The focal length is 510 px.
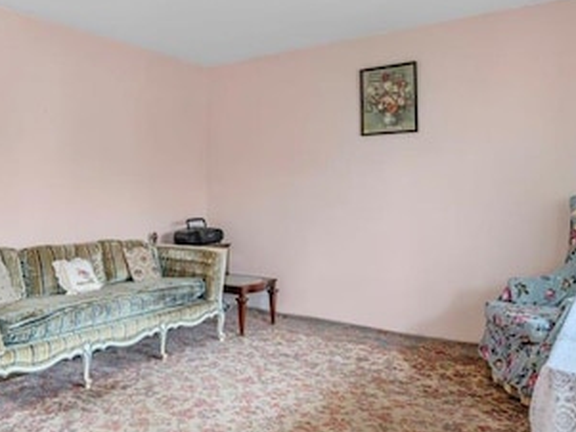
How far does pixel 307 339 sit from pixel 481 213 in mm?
1668

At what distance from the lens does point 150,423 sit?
8.47 ft

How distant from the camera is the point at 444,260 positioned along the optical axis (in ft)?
14.7

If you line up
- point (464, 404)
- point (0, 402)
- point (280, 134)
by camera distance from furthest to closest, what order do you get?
point (280, 134), point (464, 404), point (0, 402)

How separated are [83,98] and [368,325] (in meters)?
3.18

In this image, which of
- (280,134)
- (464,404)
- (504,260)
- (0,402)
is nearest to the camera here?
(0,402)

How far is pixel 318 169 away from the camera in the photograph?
4960mm

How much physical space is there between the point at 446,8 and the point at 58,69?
3016 millimetres

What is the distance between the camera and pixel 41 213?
3.64 m

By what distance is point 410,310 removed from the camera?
15.1ft

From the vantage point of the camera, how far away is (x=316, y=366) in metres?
3.68

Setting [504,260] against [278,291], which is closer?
[504,260]

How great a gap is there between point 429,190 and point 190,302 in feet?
7.12

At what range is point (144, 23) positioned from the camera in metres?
3.91

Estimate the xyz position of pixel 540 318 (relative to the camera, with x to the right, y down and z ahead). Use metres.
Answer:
(1.34, 0.56, 3.24)

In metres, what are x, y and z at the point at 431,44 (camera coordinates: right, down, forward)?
(1.10, -1.41, 4.46)

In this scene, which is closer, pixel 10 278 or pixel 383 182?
pixel 10 278

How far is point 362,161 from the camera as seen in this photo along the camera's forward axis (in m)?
4.75

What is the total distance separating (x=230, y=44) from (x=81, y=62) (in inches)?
56.3

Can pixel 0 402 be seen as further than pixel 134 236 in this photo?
No

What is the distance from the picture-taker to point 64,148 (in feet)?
12.5

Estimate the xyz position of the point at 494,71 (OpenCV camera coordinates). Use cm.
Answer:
(149, -111, 427)

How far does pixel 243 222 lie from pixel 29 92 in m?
2.56
